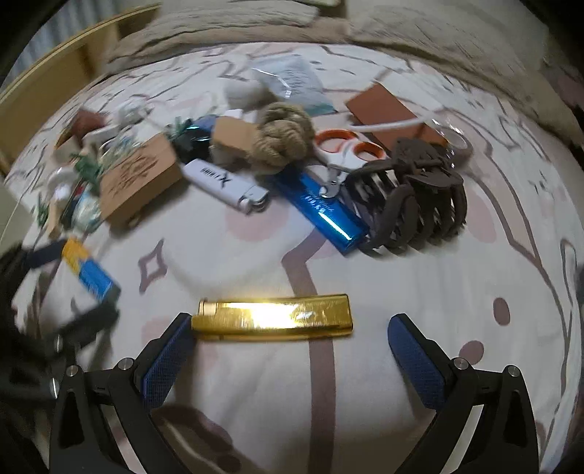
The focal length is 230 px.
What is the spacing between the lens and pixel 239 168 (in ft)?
0.526

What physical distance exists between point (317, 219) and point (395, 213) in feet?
0.150

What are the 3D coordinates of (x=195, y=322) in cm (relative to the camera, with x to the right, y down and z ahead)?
(-4.9, 3.5, 10.1)

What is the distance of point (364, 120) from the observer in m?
0.176

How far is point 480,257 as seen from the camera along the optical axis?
0.397 ft

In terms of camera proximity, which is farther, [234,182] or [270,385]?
[234,182]

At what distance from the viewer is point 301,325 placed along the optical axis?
100 mm

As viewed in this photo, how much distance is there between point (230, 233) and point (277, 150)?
0.187ft

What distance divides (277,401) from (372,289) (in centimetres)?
7.5

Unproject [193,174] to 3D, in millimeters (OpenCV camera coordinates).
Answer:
(-75, -58, 150)

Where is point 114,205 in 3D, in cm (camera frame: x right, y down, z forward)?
(-12.9, -3.3, 12.2)

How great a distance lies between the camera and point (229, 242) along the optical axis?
129mm

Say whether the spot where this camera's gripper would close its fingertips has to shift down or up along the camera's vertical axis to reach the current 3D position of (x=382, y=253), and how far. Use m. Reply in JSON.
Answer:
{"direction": "up", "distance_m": 0.036}

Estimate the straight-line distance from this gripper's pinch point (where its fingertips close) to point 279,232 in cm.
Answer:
4.9

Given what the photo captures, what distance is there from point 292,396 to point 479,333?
0.115 metres

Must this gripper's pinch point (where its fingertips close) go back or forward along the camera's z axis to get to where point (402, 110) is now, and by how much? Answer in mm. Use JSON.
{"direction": "forward", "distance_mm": 24}

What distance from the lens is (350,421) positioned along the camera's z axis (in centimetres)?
8.2

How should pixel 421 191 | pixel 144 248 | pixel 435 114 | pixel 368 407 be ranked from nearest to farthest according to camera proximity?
pixel 368 407
pixel 421 191
pixel 144 248
pixel 435 114

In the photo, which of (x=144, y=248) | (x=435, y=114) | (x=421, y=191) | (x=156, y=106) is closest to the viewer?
(x=421, y=191)

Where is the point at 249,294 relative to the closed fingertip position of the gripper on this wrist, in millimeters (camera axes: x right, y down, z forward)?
(-24, -15, -15)

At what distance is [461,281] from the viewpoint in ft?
0.374

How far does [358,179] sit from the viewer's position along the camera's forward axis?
0.449ft

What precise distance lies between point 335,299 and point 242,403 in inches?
2.68

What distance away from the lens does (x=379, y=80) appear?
261mm

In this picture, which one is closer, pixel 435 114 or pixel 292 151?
pixel 292 151

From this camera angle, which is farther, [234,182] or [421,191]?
[234,182]

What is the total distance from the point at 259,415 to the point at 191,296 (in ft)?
0.234
